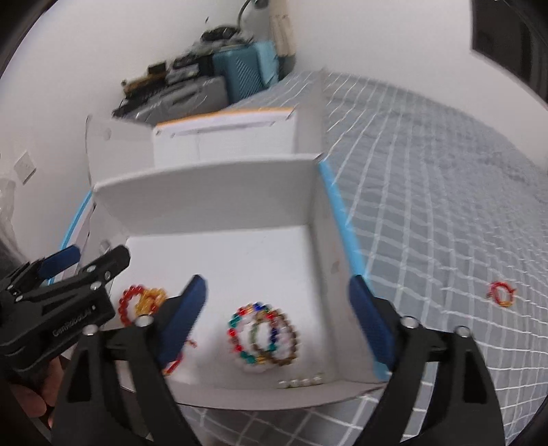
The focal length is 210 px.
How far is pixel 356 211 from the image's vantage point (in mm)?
335

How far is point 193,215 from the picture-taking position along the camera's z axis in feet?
0.935

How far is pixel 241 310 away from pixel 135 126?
0.410 m

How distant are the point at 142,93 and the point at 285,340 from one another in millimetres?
869

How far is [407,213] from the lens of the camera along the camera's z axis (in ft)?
1.071

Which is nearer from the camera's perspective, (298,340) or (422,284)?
(298,340)

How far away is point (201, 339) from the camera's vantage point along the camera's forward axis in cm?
21.0

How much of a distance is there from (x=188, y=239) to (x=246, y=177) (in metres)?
0.141

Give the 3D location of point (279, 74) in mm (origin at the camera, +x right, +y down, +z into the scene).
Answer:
(-3, -855, 997)

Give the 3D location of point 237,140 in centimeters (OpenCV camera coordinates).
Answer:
(-9.3, -18.2, 43.0)

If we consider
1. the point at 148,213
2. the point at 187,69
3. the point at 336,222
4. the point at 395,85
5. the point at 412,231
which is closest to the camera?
the point at 336,222

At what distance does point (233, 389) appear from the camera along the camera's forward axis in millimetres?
169

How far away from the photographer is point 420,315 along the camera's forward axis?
21.1 cm

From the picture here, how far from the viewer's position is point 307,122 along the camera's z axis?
32.1 centimetres

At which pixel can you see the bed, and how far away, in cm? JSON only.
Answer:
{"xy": [428, 178], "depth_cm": 41.5}

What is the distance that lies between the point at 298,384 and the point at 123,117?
0.855m

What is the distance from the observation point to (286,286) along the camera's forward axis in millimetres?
256

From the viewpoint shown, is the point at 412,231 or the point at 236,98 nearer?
the point at 412,231
